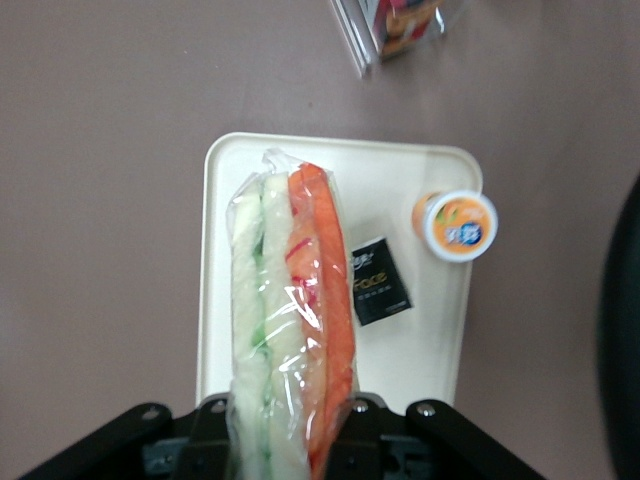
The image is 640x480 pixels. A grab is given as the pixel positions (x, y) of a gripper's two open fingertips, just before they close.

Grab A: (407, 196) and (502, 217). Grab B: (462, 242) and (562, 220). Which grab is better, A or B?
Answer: A

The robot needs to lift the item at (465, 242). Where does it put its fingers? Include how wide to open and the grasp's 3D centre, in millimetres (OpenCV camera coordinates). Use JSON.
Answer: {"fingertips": [[434, 265], [466, 179]], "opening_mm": 76, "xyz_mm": [105, -14, 321]}

